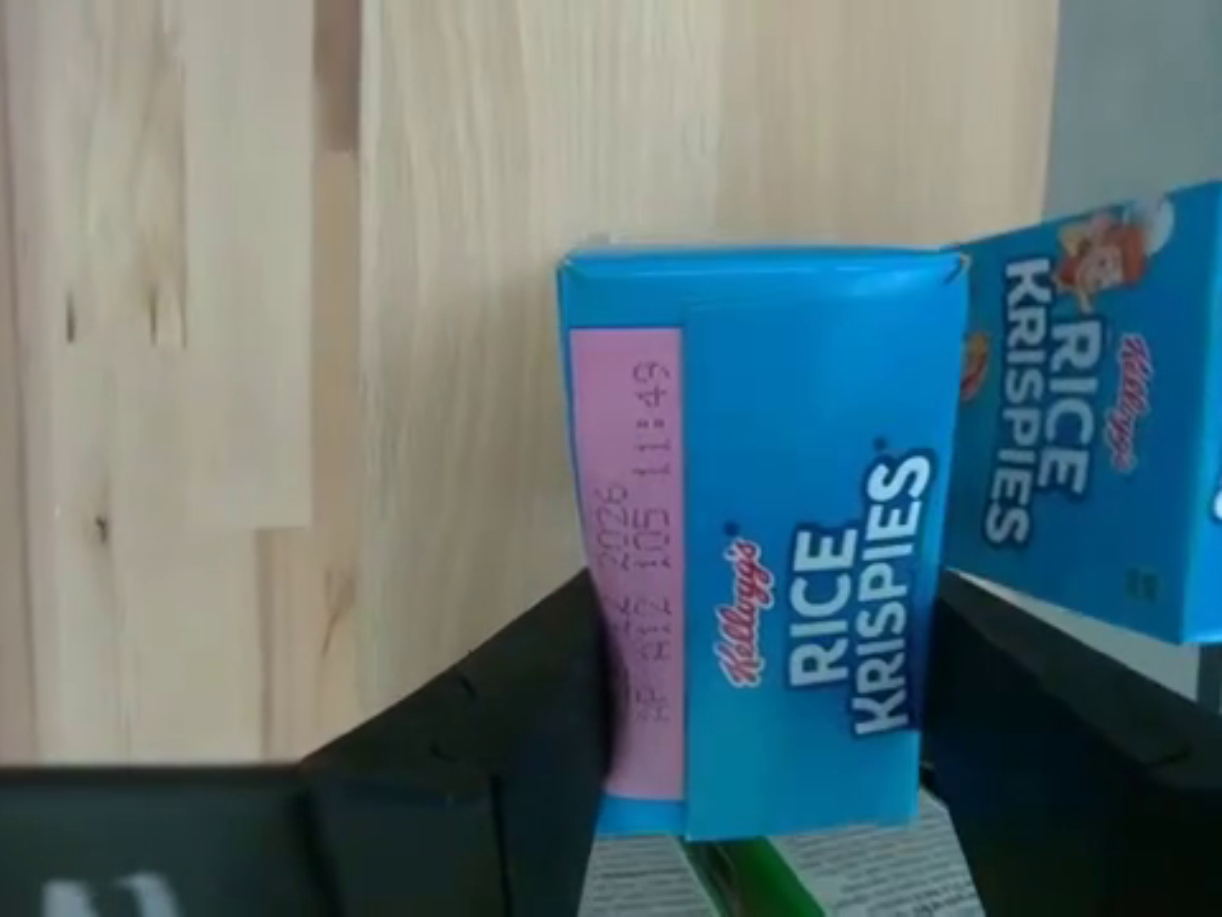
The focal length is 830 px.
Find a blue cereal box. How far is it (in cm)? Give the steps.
Position in the image: (1179, 345)
Opposite edges: (1143, 629), (1198, 187)
Span in pixels = √((1198 - 1143)² + (629 - 187)²) = 445 px
Physical span ≈ 7.0 cm
Depth = focal length · physical span / span in pixels = 830 · 7.0 / 445 = 13.1 cm
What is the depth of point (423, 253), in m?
0.198
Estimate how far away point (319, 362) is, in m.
0.327
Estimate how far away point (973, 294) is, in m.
0.178
